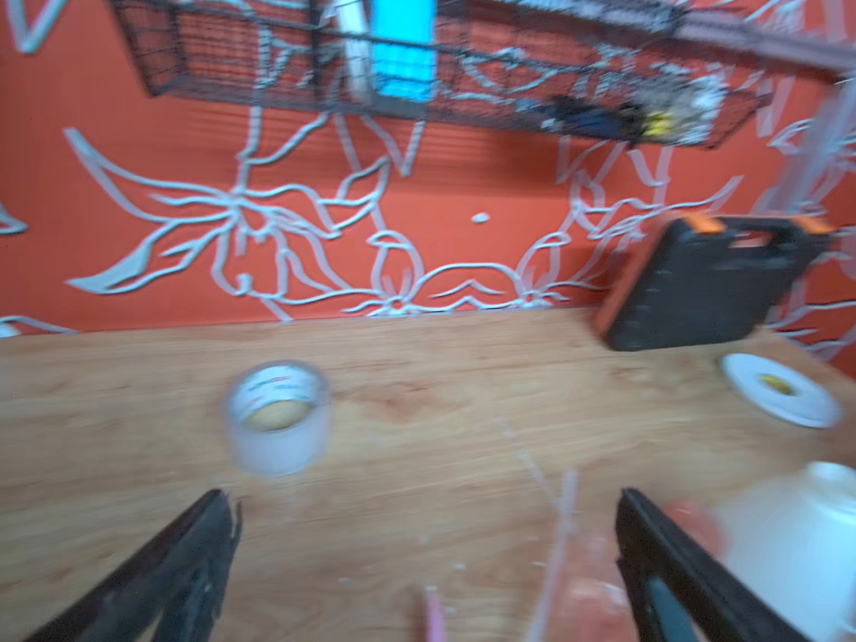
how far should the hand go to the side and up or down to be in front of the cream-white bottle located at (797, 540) 20.9 cm right, 12.5 cm down.
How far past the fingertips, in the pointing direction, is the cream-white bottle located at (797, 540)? 6.8 cm.
